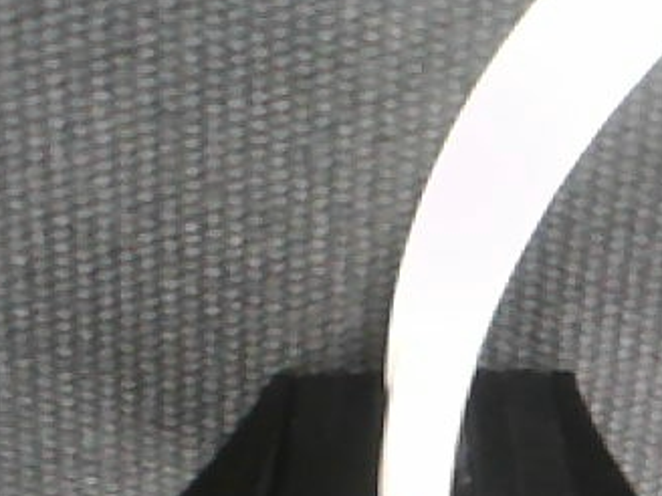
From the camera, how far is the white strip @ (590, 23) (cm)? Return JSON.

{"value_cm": 9}

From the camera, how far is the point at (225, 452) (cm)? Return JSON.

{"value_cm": 9}

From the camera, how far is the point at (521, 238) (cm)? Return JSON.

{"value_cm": 9}

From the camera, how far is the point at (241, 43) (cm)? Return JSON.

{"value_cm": 11}

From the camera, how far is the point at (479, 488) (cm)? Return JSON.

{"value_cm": 9}

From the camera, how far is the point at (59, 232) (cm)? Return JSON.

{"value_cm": 12}

